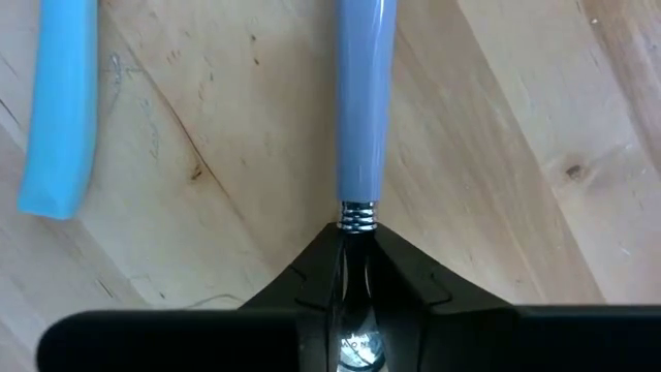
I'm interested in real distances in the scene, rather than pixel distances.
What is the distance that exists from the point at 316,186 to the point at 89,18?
0.076m

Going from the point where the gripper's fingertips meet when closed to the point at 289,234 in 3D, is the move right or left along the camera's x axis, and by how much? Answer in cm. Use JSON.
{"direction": "left", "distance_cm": 2.3}

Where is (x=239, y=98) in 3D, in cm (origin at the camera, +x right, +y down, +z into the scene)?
(-2.7, -2.6, 10.0)

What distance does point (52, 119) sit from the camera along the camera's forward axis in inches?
3.53

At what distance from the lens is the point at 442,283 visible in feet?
0.218

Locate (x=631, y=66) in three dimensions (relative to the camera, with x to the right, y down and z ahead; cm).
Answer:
(9.1, -3.6, 10.0)

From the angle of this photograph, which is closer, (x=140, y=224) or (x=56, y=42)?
(x=56, y=42)

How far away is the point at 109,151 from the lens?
0.103 meters

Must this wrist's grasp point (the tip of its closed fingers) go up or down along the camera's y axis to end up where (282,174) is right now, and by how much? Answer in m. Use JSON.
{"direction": "up", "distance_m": 0.022}

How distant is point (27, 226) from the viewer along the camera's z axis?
0.107 m

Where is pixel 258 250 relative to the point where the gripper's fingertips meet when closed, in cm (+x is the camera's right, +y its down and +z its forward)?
(-3.3, 0.2, 0.1)

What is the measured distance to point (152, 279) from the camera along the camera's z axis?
111 millimetres

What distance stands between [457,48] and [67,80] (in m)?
0.108

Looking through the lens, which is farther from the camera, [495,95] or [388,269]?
[495,95]

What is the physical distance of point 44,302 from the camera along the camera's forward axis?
11.2cm

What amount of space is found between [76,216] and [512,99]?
14.0 centimetres

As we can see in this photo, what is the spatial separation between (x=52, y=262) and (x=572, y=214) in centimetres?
17.1

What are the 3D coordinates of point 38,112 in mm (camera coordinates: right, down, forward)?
(-77, -20, 89)

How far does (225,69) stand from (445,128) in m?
0.068

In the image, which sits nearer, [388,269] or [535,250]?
[388,269]

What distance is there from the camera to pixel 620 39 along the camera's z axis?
0.323 ft

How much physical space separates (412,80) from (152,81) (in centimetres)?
7.7

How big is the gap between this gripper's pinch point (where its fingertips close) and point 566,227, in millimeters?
68

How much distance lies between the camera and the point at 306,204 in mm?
107

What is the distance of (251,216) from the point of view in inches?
4.23
